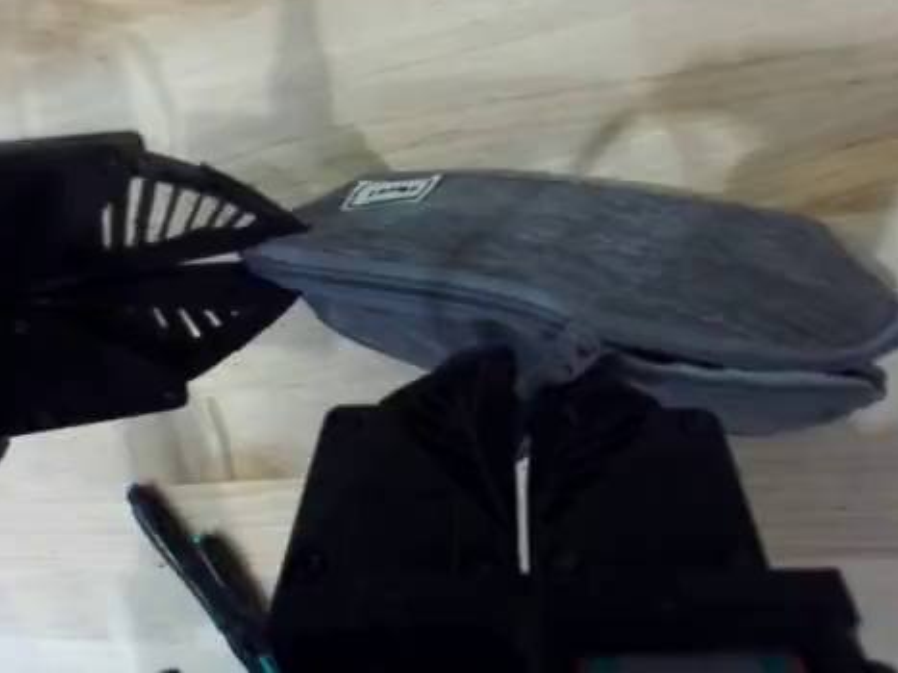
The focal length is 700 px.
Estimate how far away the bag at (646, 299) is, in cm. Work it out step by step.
Physical size ≈ 18.9 cm
Edge pixels: (309, 228), (893, 351)
Size in pixels = √((893 − 309)² + (351 − 228)²) = 597 px
Distance from the camera = focal length × physical size / size in pixels = 700 × 18.9 / 597 = 22.2 cm
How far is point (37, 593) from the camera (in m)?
0.42
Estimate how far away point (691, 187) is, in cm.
27.8
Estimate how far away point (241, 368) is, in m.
0.35
